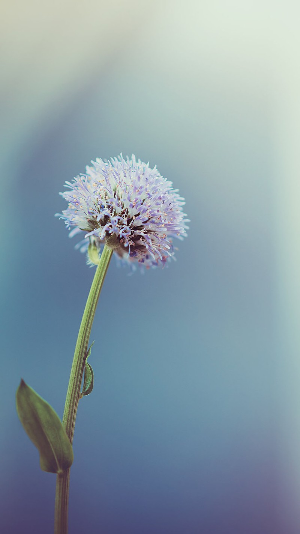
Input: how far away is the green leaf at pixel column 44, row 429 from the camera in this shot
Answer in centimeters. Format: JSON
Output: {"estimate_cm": 6.1}
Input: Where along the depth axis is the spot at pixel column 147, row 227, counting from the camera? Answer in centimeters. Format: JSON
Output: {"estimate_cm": 6.5}
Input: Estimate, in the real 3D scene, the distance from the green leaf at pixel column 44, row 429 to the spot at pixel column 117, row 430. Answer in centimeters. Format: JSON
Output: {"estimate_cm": 3.3}
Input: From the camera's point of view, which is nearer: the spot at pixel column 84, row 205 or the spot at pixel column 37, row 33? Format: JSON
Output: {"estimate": "spot at pixel column 84, row 205"}
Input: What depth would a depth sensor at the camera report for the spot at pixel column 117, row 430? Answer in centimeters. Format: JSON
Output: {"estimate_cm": 9.1}
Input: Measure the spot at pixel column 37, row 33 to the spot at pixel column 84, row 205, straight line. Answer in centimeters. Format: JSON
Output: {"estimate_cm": 4.8}
